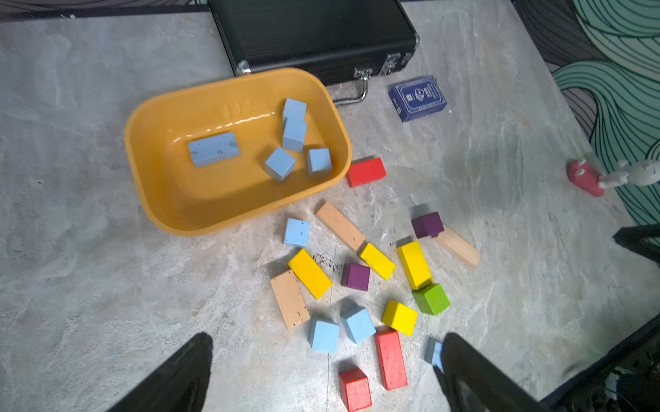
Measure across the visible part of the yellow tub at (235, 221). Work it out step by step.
Physical span ≈ 24.5 cm
Opposite edges: (133, 179), (341, 121)
Apparent span = sqrt((341 - 133)^2 + (179 - 121)^2) = 216 px
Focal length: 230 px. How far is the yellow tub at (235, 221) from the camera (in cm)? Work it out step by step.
Distance = focal length * physical span / apparent span = 230 * 24.5 / 216 = 26.1 cm
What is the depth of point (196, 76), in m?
0.35
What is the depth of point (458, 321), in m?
0.34
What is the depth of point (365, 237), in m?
0.35
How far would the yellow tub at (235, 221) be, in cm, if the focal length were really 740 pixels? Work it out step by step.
Distance = focal length * physical span / apparent span = 740 * 24.5 / 216 = 83.9 cm
